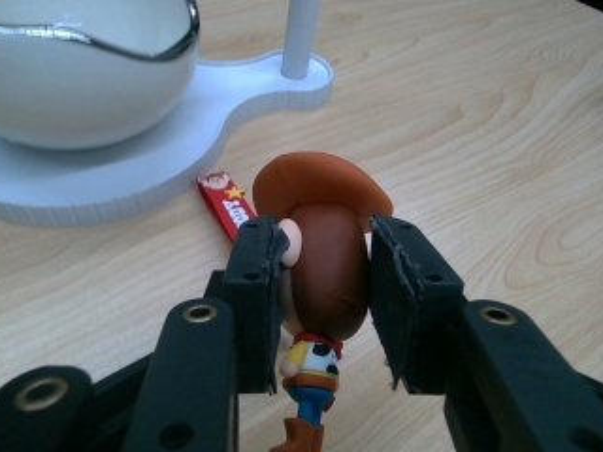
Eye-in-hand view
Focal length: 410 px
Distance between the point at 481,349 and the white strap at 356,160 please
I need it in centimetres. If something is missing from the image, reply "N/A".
N/A

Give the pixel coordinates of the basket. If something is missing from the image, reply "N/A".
N/A

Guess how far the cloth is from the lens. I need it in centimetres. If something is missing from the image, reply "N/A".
N/A

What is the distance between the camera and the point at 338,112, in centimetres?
30.0 centimetres

